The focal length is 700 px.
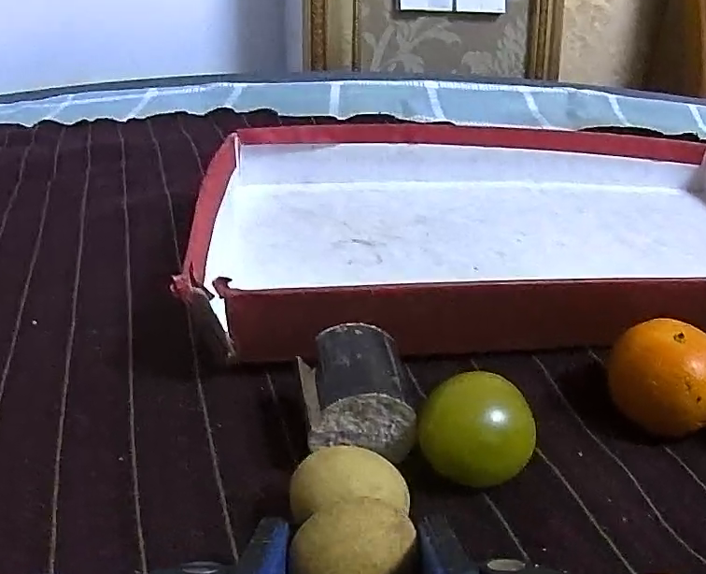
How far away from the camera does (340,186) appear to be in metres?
0.404

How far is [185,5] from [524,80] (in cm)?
51.9

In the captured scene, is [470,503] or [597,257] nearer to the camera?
[470,503]

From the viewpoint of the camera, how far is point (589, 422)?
0.224 metres

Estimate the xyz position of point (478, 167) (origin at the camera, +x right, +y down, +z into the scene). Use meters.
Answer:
(0.075, -0.073, 0.416)

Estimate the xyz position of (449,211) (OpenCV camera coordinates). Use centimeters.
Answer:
(5.2, -4.1, 37.8)

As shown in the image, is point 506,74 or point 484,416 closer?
point 484,416

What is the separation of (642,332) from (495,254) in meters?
0.118

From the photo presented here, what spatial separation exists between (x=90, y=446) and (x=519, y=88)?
56.4cm

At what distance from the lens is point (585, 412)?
0.747 feet

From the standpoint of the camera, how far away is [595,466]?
0.204m

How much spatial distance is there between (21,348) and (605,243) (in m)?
0.280

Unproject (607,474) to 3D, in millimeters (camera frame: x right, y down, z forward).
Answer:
(78, 56, 199)

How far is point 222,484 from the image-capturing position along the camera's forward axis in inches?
7.80

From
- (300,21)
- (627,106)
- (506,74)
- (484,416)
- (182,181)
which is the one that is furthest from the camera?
(506,74)

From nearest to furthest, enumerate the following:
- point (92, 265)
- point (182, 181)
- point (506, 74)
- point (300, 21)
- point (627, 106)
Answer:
point (92, 265) → point (182, 181) → point (627, 106) → point (300, 21) → point (506, 74)

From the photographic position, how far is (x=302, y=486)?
0.160 m

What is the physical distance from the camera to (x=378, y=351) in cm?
20.9

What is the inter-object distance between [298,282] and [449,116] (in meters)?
0.335

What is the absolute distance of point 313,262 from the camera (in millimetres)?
319

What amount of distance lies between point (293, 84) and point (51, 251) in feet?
1.238

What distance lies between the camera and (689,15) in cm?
104.0

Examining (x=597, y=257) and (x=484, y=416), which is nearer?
(x=484, y=416)
